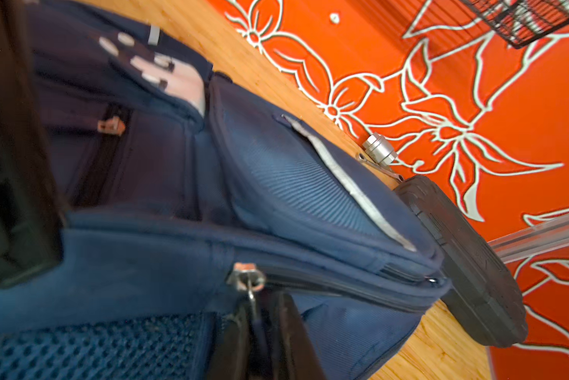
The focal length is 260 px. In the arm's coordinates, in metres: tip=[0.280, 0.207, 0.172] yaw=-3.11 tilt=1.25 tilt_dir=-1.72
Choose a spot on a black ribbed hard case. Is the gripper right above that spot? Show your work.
Black ribbed hard case: at (470, 269)
Where the gripper would land: (261, 307)
Gap right in the picture ≈ 0.409 m
Gap up in the picture ≈ 0.117 m
Picture right, in the arm's axes = (cos(yaw), sin(yaw)) = (cos(-3.11), sin(-3.11)) = (-1.000, -0.032)
Picture up, in the arm's axes = (-sin(yaw), cos(yaw)) = (0.032, -1.000)
Move = gap right · picture right + gap up · picture up = 0.409 · (-1.000, -0.032) + 0.117 · (0.032, -1.000) = (-0.405, -0.130) m
Target = tip + move = (0.280, 0.207) + (-0.405, -0.130) = (-0.125, 0.077) m
Distance to move = √((-0.405)² + (-0.130)²) = 0.425 m
Lined up (within 0.02 m)? 0.425 ≥ 0.02, so no
